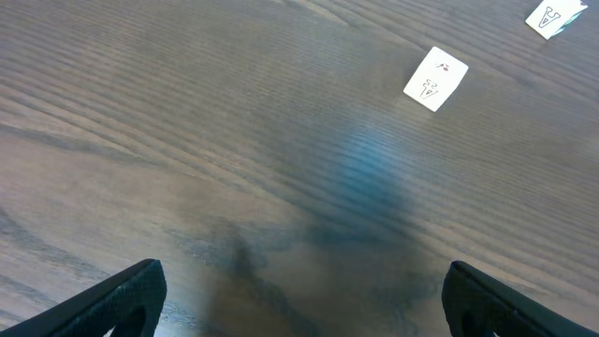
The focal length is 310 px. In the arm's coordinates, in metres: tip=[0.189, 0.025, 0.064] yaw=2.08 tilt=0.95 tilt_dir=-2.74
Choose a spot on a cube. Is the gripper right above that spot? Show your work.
Cube: at (556, 13)
Spot straight below the gripper: (277, 297)
Error right in the picture ≈ 0.257 m
Error up in the picture ≈ 0.260 m
Picture right, in the arm's axes = (cos(yaw), sin(yaw)) = (cos(2.08), sin(2.08)) = (-0.487, 0.873)
Picture up, in the arm's axes = (-sin(yaw), cos(yaw)) = (-0.873, -0.487)
Move = error right × picture right + error up × picture up = 0.257 × (-0.487, 0.873) + 0.260 × (-0.873, -0.487) = (-0.352, 0.098) m
Goal = tip + move = (0.189, 0.025) + (-0.352, 0.098) = (-0.163, 0.123) m
Length of the move = √((-0.352)² + 0.098²) = 0.365 m
Lined up (within 0.02 m)? 0.365 ≥ 0.02, so no
